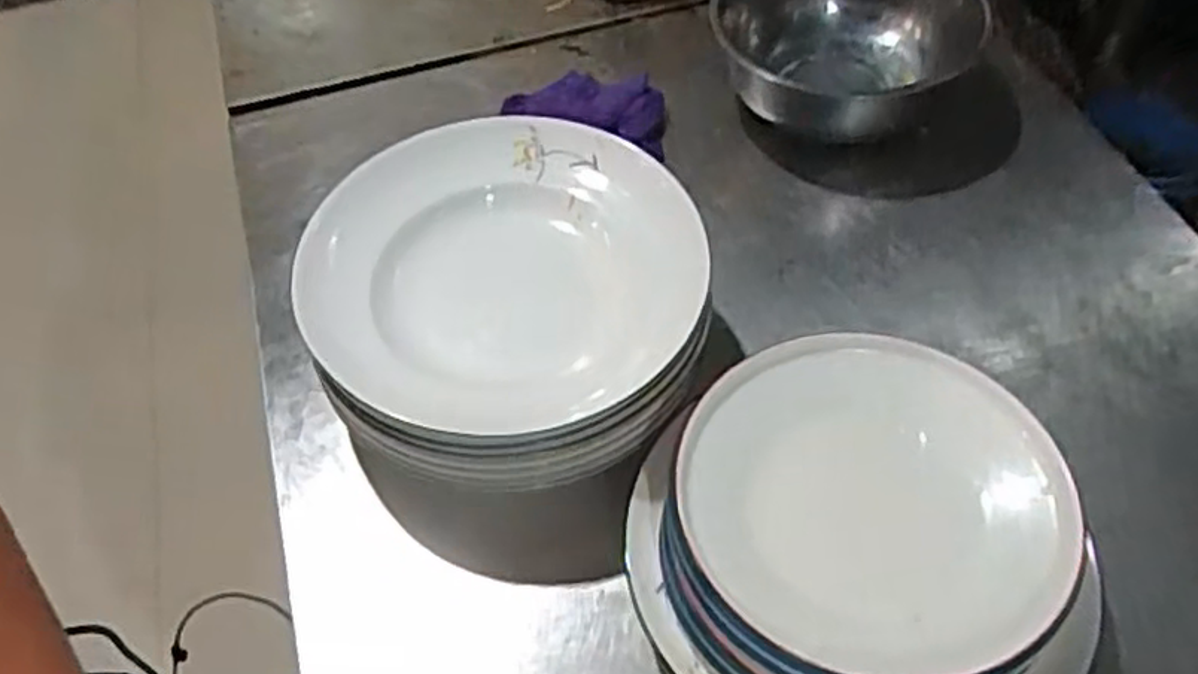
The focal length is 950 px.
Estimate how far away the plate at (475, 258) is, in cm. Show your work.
Endpoints: (289, 284), (710, 281)
Real size ≈ 30.8 cm
Apparent size = √((710 - 289)² + (284 - 281)²) = 421 px
Distance = focal length × real size / apparent size = 950 × 30.8 / 421 = 69.5 cm
